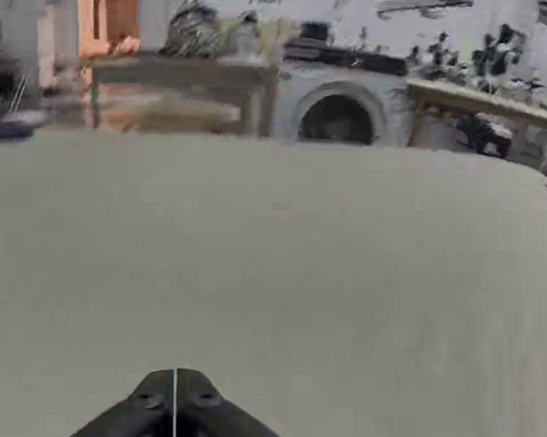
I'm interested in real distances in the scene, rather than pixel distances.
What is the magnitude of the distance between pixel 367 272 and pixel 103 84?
59.56 inches

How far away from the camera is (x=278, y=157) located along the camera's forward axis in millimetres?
891

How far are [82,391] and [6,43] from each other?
650.5cm

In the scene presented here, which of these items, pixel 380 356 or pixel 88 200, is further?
pixel 88 200

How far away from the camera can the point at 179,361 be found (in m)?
0.304

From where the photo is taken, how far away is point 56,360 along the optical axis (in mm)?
266

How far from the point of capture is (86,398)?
24.3 cm

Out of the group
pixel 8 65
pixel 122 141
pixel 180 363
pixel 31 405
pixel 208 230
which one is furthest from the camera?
pixel 8 65

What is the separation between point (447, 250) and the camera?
569 mm

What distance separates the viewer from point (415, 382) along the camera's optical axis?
328 mm

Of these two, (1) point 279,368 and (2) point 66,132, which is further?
(2) point 66,132

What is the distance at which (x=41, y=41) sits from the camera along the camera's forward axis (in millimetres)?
4590

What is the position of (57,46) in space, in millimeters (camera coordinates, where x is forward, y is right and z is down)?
(5161, -3640, -3120)

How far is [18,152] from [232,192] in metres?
0.537

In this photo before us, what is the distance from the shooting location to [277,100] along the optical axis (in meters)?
1.500

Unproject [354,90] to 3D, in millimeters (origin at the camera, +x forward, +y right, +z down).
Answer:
(1516, 371, -538)

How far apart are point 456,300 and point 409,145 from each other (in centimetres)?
142.5

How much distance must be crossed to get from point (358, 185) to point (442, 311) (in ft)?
1.303

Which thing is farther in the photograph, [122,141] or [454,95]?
[454,95]

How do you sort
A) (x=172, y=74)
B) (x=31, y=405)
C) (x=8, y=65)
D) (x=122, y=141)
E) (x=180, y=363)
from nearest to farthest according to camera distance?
(x=31, y=405) → (x=180, y=363) → (x=122, y=141) → (x=172, y=74) → (x=8, y=65)

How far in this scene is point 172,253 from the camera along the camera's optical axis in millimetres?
452

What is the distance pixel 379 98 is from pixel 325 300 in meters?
1.343

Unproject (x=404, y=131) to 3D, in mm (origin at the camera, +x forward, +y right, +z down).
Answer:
(1684, 644, -401)
